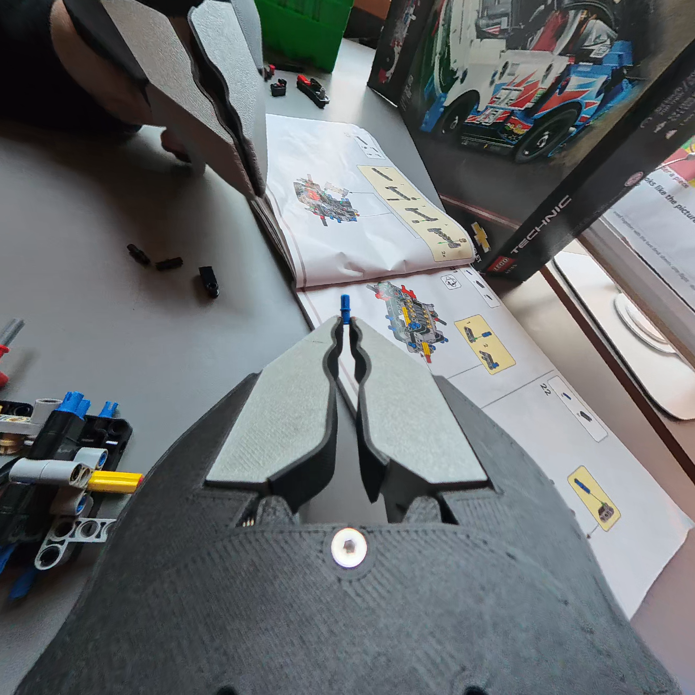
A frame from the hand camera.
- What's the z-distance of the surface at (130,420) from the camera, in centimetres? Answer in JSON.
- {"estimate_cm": 14.4}
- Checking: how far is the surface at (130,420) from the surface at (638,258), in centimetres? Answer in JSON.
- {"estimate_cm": 38.2}
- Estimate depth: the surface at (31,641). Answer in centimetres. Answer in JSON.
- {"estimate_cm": 10.1}
